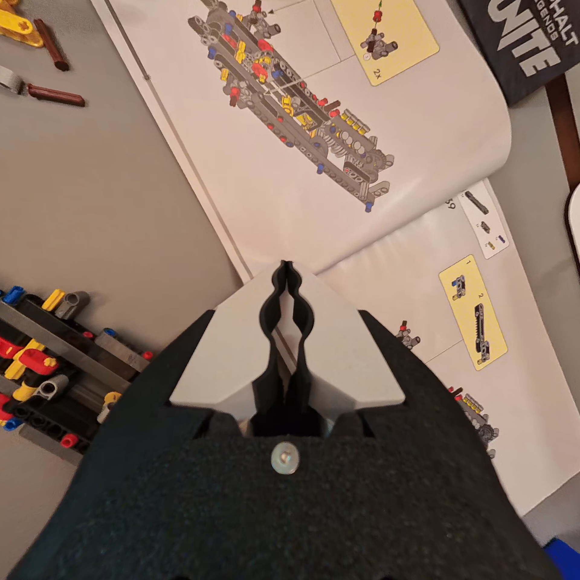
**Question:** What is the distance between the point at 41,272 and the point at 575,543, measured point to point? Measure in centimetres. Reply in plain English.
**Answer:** The distance of the point at 41,272 from the point at 575,543 is about 46.2 cm.

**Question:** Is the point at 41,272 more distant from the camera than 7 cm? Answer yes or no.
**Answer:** yes

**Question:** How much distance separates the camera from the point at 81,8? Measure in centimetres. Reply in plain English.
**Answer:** The image puts the point at 81,8 at a depth of 13.3 cm.

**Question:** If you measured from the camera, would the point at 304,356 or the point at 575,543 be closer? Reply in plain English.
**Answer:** Comparing the point at 304,356 with the point at 575,543, the nearer to the camera is the point at 304,356.

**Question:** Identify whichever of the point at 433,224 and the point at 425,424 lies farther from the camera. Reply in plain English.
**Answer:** Of the pair the point at 433,224 and the point at 425,424, the one farther out is the point at 433,224.

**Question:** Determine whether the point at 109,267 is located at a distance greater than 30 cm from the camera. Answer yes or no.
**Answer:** no

